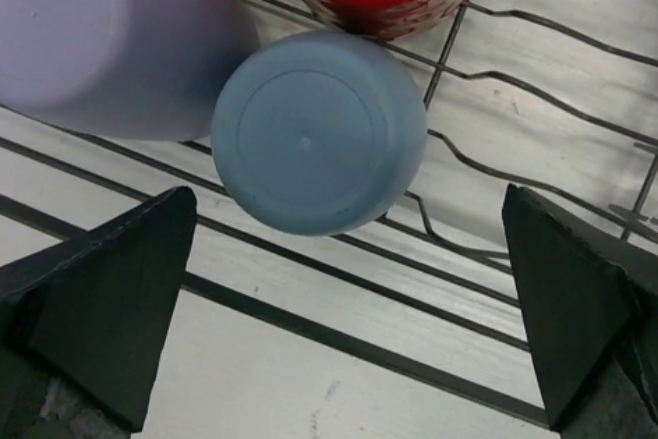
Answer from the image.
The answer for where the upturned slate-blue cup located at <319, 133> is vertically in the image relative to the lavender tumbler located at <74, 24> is down.
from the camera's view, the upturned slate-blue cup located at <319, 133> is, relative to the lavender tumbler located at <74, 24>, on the right.
